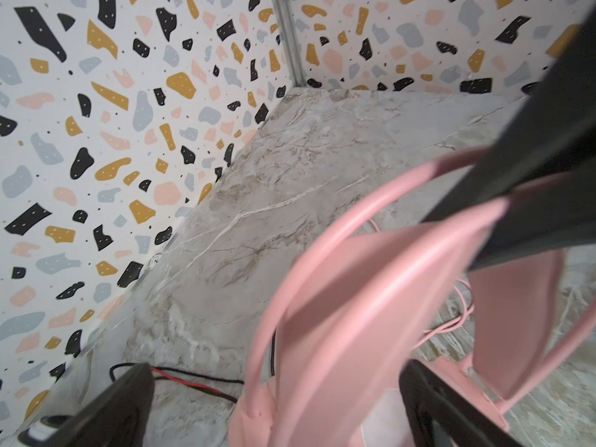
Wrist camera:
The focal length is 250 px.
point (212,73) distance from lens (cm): 54.6
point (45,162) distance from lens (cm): 34.9
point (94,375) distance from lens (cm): 39.7
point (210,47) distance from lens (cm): 52.5
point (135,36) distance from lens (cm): 41.0
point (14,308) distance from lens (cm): 35.3
